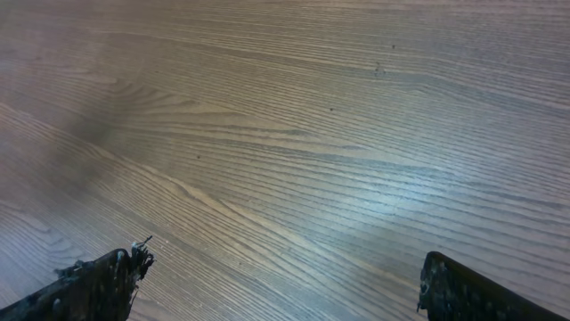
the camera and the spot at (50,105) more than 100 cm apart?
nope

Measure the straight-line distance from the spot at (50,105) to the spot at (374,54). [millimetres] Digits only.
613

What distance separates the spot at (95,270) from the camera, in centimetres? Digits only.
7.5

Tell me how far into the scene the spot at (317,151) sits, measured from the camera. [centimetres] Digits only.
35.5

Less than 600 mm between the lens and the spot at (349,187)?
yep

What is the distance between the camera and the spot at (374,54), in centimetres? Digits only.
35.5

